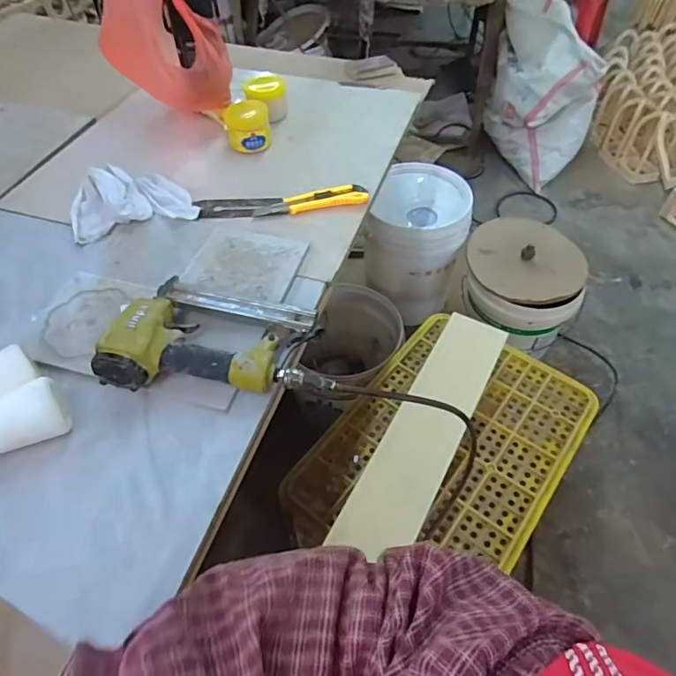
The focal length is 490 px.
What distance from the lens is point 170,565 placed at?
463mm

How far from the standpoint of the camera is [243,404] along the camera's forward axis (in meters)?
0.571

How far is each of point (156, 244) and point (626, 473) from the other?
4.065 feet

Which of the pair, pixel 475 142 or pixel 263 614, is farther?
pixel 475 142

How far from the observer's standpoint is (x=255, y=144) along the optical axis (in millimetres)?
894

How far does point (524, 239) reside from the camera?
1308mm

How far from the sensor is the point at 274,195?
824 mm

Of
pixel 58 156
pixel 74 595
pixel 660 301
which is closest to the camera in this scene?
pixel 74 595

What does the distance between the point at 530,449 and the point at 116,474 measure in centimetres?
75.8

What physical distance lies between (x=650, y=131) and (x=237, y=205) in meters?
1.889

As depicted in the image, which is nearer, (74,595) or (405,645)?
(405,645)

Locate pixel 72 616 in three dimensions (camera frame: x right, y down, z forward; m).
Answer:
(-0.240, 0.252, 0.445)

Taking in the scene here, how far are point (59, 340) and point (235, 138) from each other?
0.484 m

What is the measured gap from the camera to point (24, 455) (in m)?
0.541

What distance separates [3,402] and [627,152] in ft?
7.572

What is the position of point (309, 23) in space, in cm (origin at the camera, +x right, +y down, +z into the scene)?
(-11.1, -121.7, 190.5)

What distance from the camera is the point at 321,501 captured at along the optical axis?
906 mm

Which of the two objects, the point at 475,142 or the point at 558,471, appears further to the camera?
the point at 475,142

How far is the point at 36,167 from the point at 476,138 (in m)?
1.712

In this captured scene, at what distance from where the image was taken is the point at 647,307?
1.558 m

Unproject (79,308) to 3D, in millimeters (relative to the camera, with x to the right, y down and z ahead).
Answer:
(-346, -40, 661)

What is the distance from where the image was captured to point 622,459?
1.282m

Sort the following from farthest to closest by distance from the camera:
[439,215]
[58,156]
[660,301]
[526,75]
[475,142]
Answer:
[475,142]
[526,75]
[660,301]
[439,215]
[58,156]
